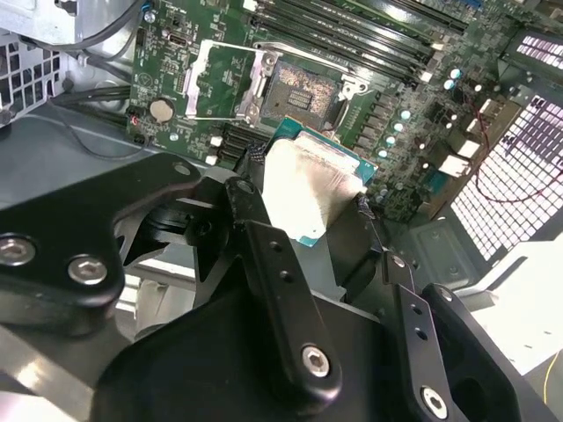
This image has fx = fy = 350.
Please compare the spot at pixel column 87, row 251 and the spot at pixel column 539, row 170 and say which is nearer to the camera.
spot at pixel column 87, row 251
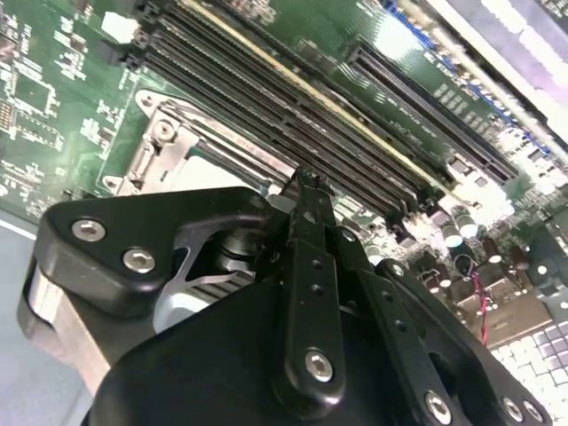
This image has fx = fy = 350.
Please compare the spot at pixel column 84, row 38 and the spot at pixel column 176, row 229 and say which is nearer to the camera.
spot at pixel column 176, row 229
